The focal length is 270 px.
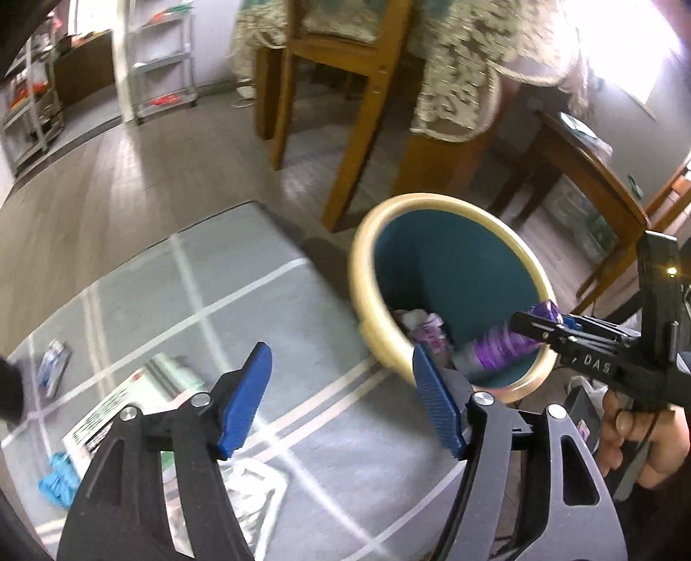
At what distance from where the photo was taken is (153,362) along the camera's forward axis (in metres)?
0.16

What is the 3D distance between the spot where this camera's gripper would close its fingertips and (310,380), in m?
0.09

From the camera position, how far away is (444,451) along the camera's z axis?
178mm

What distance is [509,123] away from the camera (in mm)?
1086

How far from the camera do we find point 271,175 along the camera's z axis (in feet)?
2.33

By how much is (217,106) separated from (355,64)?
3.418ft

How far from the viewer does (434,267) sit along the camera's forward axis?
0.40 meters

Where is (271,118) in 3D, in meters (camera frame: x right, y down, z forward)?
(-0.244, -0.565, 0.766)

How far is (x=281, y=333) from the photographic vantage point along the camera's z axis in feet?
0.71

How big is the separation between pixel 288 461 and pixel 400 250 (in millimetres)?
293

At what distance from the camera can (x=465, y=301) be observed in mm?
402

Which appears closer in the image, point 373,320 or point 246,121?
point 373,320

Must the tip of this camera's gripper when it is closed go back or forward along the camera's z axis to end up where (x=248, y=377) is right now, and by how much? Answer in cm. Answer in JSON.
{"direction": "back", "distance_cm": 4.3}

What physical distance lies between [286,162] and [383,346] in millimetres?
736

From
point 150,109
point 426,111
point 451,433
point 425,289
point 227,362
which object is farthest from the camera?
point 150,109

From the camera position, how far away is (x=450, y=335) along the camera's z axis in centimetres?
45.4

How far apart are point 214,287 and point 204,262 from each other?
0.03m

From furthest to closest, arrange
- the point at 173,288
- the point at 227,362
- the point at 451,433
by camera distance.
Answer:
the point at 173,288, the point at 227,362, the point at 451,433

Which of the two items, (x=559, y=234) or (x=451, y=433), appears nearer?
(x=451, y=433)

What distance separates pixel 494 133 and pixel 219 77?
5.057ft

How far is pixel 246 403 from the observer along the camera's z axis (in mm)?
81

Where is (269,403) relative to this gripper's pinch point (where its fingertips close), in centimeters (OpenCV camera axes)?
(-5.6, 5.8, 5.4)

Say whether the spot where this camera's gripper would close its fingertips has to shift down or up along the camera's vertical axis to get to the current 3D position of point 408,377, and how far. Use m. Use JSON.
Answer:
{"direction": "down", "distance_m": 0.038}

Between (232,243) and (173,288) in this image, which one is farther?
(232,243)

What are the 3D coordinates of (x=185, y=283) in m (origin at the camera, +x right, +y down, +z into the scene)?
(-0.153, 0.000, 0.226)

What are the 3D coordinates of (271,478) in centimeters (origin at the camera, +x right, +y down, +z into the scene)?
(-5.2, 14.3, 15.0)

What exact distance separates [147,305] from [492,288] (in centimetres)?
43.3
